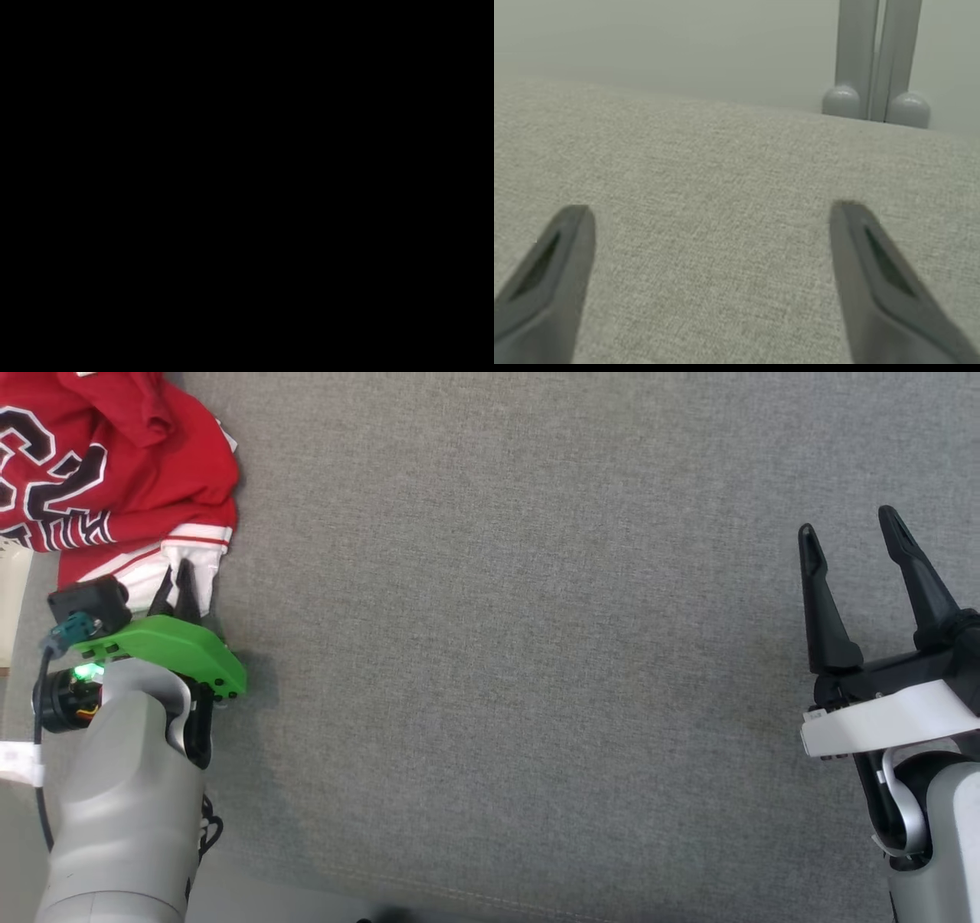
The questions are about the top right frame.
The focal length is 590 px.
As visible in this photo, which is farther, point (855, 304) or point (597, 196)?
point (597, 196)

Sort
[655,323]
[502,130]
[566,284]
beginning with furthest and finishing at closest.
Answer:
1. [502,130]
2. [655,323]
3. [566,284]

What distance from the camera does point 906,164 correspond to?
0.945 ft

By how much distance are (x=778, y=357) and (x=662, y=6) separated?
52.1 centimetres

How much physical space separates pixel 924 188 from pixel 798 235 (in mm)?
68

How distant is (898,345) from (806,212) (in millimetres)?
172

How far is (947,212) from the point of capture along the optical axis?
255 mm

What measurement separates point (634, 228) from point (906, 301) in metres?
0.173

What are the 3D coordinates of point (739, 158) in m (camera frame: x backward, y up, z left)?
(-0.293, 0.011, -0.002)

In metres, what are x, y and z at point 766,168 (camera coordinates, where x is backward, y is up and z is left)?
(-0.287, 0.007, -0.014)

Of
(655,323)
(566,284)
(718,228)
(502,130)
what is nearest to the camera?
(566,284)

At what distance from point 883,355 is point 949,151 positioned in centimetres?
23.1

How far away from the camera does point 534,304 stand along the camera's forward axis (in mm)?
83

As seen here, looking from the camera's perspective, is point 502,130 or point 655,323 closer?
point 655,323

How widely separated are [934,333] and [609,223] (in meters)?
0.188

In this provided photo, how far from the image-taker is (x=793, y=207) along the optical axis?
0.258 metres

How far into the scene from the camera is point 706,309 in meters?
0.209

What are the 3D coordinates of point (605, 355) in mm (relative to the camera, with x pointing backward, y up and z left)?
(-194, -58, 44)

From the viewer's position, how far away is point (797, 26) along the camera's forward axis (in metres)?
0.601

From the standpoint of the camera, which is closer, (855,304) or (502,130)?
(855,304)

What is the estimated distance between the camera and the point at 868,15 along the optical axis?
0.571 metres

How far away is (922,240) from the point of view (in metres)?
0.239

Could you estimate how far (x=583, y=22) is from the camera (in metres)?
0.690
